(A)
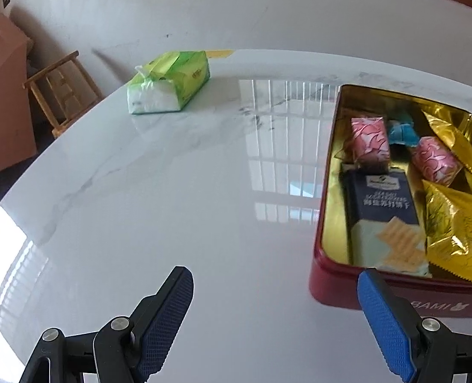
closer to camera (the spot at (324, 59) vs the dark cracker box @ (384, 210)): dark cracker box @ (384, 210)
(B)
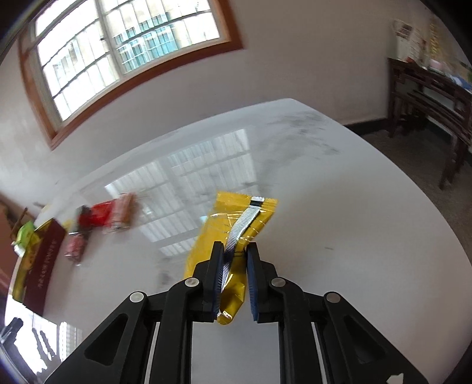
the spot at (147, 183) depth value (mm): 320
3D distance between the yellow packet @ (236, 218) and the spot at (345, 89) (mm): 1539
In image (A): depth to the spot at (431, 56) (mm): 773
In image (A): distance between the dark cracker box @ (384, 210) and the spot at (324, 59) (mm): 433
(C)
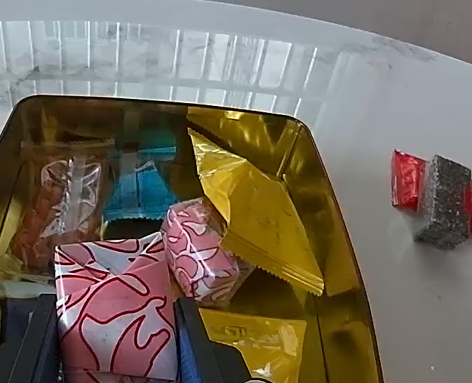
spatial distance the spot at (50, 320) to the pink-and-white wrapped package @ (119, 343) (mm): 18
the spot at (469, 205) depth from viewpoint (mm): 280
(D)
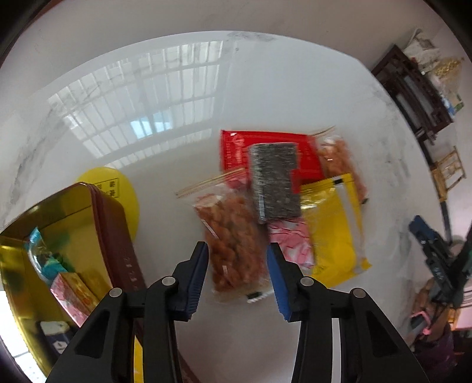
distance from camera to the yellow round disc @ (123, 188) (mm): 142
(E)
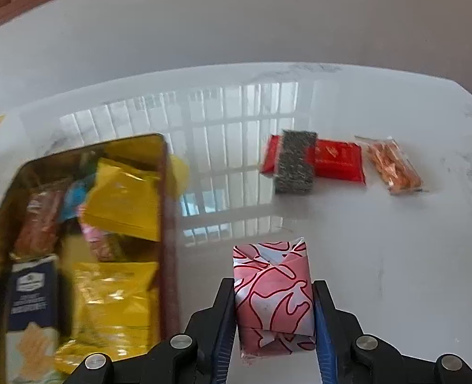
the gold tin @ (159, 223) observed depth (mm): 185
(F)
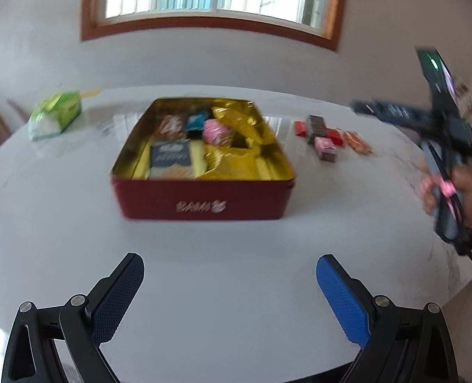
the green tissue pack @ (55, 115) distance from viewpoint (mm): 301
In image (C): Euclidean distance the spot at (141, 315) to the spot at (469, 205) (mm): 265
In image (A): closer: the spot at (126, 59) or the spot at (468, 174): spot at (468, 174)
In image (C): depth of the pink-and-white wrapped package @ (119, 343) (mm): 95
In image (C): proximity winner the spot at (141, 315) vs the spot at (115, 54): spot at (141, 315)
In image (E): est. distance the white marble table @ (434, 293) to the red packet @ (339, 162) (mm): 159
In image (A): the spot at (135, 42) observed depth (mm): 1199
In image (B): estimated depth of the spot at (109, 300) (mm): 157
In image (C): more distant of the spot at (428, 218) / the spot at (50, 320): spot at (428, 218)
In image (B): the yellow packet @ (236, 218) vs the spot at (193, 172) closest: yellow packet @ (236, 218)
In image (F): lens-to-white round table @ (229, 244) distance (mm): 196
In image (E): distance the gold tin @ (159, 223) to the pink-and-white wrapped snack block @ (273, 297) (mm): 107
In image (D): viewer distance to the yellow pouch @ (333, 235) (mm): 143
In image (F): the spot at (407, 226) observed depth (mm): 240
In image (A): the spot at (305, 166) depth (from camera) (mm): 252
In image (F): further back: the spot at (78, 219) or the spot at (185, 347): spot at (78, 219)
